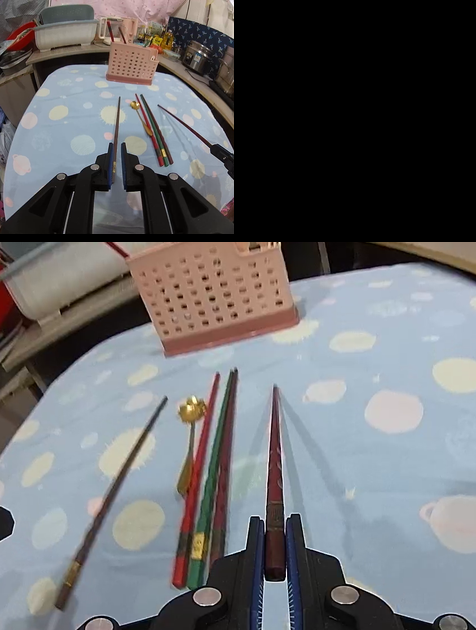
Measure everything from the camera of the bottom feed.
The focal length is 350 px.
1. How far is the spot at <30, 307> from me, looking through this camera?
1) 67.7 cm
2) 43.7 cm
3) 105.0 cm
1
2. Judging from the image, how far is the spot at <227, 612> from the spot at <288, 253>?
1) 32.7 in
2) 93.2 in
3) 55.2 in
1
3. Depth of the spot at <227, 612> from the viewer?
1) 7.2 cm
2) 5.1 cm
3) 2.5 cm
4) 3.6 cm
1
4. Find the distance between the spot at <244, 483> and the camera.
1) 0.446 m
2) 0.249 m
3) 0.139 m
2
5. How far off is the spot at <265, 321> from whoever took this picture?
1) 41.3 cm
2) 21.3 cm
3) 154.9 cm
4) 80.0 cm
1
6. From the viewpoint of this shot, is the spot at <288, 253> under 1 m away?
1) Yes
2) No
1
